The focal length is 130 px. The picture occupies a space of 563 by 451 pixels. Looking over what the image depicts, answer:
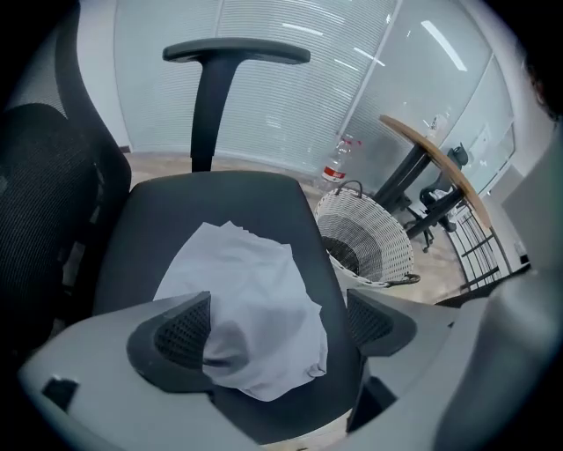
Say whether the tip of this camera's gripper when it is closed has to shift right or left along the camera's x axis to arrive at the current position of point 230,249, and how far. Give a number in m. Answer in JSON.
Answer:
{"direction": "left", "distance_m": 0.089}

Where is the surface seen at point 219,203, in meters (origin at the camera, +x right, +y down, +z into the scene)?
(-0.122, -0.046, 0.245)

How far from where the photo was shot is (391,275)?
0.405 metres

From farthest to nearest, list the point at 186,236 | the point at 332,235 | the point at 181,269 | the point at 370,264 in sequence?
the point at 332,235 → the point at 370,264 → the point at 186,236 → the point at 181,269

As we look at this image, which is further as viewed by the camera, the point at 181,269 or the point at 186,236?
the point at 186,236

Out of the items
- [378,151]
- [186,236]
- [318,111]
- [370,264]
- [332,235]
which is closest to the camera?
[186,236]

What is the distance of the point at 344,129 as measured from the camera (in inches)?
35.77

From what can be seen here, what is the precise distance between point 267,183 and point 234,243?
0.551ft

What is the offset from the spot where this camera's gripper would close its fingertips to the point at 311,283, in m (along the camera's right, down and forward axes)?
(0.042, 0.040, 0.099)

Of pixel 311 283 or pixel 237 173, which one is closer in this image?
pixel 311 283

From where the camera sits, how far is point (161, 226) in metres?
0.193

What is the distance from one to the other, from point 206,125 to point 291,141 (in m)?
1.042

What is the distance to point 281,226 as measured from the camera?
254mm

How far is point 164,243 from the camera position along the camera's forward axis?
18.1 cm

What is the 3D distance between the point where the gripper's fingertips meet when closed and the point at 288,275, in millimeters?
91

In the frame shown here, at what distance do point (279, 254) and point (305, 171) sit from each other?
1258mm

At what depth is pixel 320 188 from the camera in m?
1.154

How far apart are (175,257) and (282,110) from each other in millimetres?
1192

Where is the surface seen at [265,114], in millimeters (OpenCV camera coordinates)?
(-133, -910, 871)

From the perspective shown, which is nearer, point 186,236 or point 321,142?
point 186,236

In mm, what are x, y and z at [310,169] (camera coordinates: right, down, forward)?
(297, -591, 1276)

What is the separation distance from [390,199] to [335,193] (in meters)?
1.057

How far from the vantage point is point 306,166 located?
4.127ft

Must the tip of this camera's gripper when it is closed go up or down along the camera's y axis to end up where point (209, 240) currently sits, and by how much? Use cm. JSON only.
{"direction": "up", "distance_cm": 3.1}

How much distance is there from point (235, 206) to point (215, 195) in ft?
0.173

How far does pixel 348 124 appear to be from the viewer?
877 millimetres

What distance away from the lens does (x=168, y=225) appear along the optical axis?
197mm
